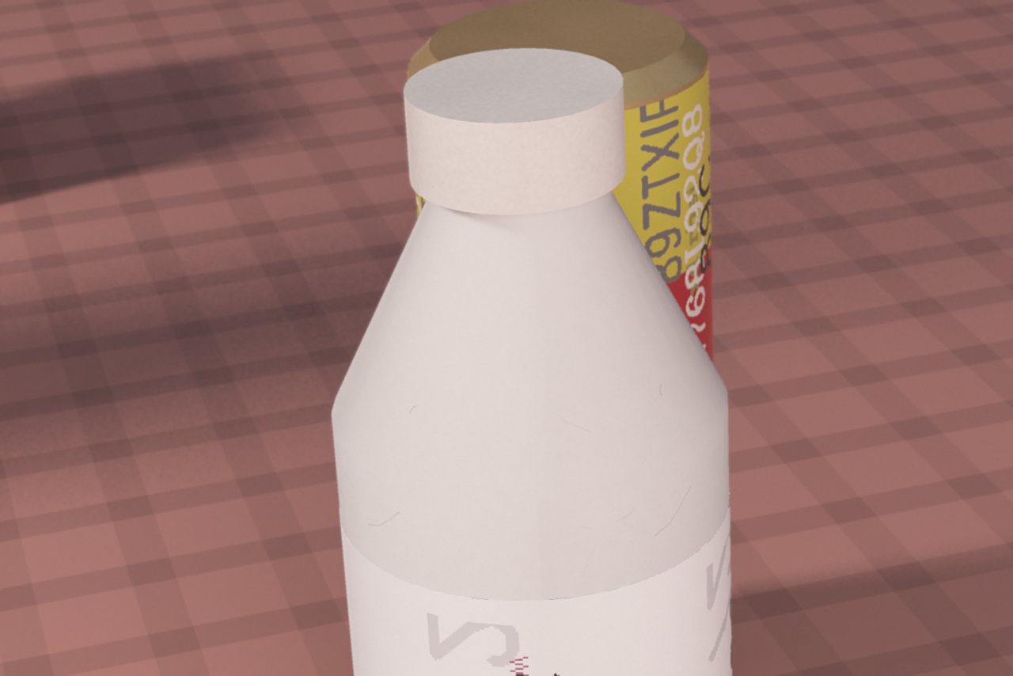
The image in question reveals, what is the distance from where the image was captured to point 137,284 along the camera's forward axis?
2.244 ft

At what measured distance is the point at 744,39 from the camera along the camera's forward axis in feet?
2.771

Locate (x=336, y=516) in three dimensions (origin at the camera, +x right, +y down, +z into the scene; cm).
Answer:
(-3.8, 4.0, 56.2)

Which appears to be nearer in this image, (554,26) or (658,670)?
(658,670)

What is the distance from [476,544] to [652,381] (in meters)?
0.033

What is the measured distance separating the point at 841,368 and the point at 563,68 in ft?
0.932

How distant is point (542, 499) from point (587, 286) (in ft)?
0.097

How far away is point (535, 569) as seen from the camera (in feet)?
1.118

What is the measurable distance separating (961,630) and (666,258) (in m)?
0.121

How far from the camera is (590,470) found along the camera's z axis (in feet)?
1.106

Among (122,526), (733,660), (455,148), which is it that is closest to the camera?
(455,148)

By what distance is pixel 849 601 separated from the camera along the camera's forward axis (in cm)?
51.9

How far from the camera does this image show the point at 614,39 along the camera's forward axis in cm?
43.6

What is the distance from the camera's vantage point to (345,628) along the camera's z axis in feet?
1.701

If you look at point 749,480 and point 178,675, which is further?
point 749,480

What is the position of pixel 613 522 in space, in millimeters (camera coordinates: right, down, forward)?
(15, 25, 340)

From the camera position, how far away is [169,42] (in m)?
0.872
